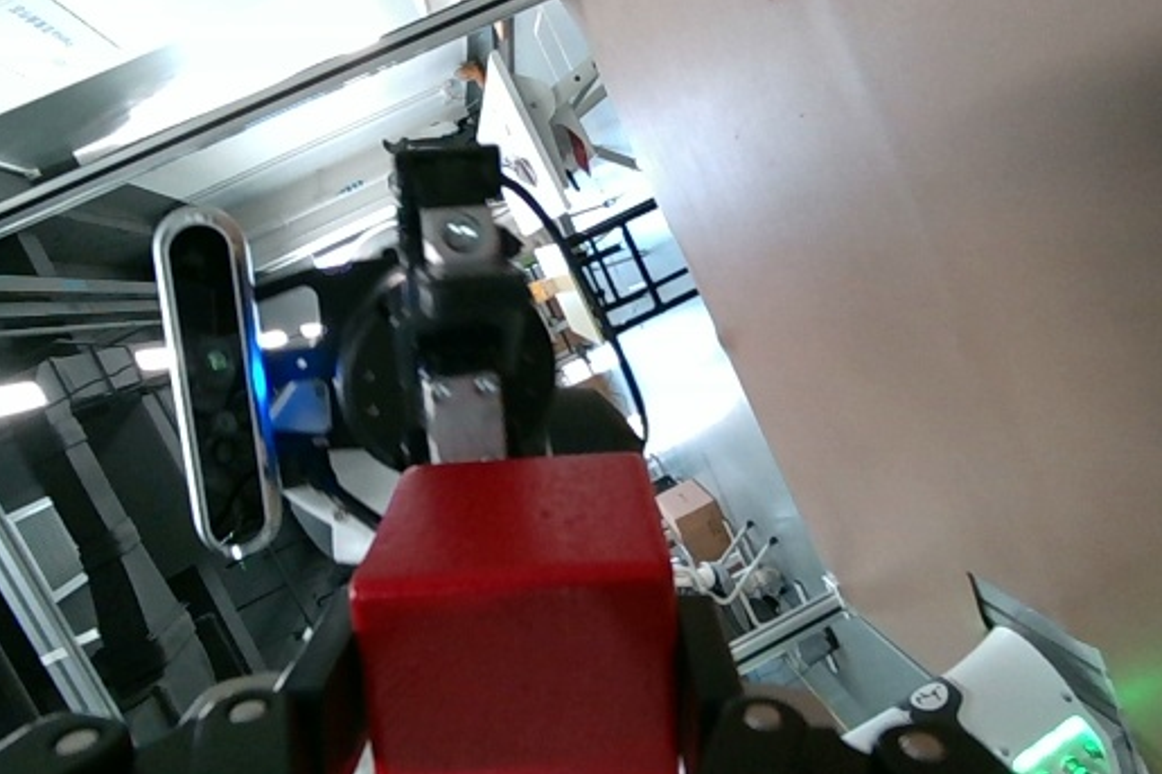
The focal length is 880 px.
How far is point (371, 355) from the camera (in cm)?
28.7
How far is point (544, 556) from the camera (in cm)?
14.1
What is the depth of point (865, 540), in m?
1.272
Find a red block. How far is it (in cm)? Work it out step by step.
Location: (513, 599)
Edges: (365, 662), (675, 639)
Size in the image = √((675 - 365)² + (662 - 639)²) = 311 px
Actual size ≈ 4.9 cm
Distance from the camera = focal length × actual size / size in the image = 880 × 4.9 / 311 = 13.9 cm
